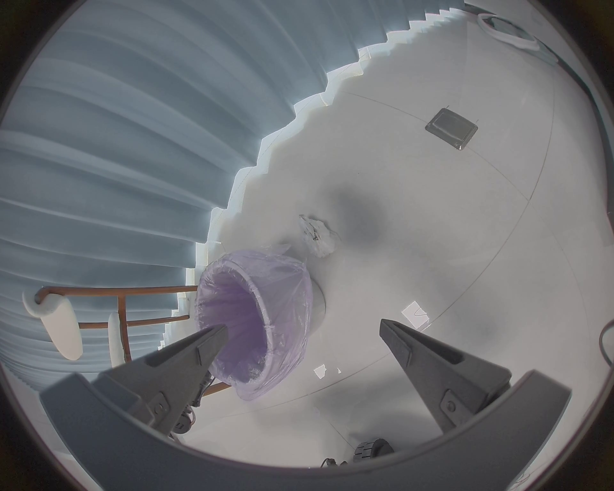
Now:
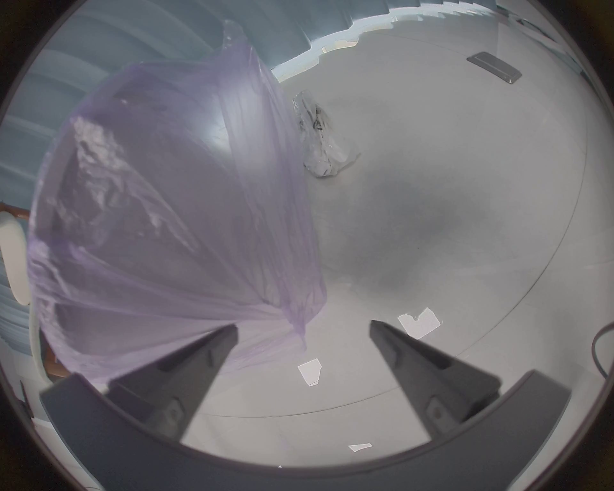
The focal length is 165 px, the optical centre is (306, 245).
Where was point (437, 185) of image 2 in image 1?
[383, 262]
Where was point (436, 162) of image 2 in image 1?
[384, 248]
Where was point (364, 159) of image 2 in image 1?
[343, 245]
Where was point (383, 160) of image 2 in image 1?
[354, 247]
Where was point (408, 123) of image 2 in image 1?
[369, 218]
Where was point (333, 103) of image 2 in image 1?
[321, 194]
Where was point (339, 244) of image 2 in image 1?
[333, 296]
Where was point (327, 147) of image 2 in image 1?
[322, 248]
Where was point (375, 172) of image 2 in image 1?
[349, 255]
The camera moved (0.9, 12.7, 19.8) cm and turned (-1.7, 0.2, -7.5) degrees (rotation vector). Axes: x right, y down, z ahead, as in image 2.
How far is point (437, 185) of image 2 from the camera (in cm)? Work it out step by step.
Same point in image 1: (383, 262)
Lens distortion: too large to triangulate
Depth ≈ 16.5 cm
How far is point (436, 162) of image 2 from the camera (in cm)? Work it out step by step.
Same point in image 1: (384, 248)
Lens distortion: too large to triangulate
Depth ≈ 16.6 cm
